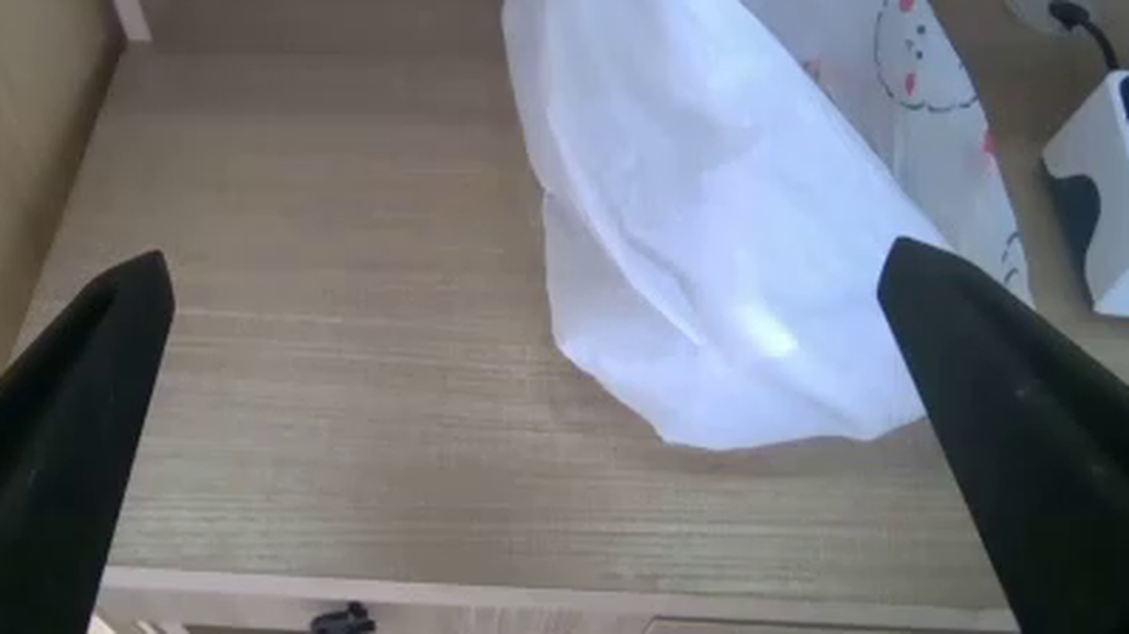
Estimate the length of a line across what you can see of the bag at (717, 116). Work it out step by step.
True size ≈ 22.0 cm
Opposite edges: (527, 149), (965, 75)
Size in pixels = √((965 - 527)² + (149 - 75)²) = 444 px
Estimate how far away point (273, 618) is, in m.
0.44
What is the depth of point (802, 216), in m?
0.36
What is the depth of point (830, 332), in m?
0.37
